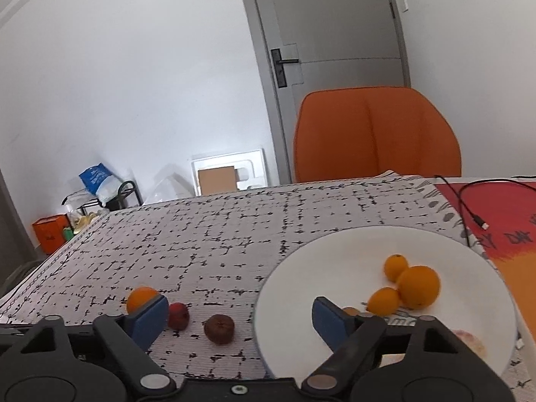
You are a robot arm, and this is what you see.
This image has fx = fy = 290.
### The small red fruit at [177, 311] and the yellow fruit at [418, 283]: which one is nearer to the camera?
yellow fruit

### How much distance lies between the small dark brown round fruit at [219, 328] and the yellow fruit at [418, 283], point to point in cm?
16.5

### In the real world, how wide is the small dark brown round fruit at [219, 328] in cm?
2.5

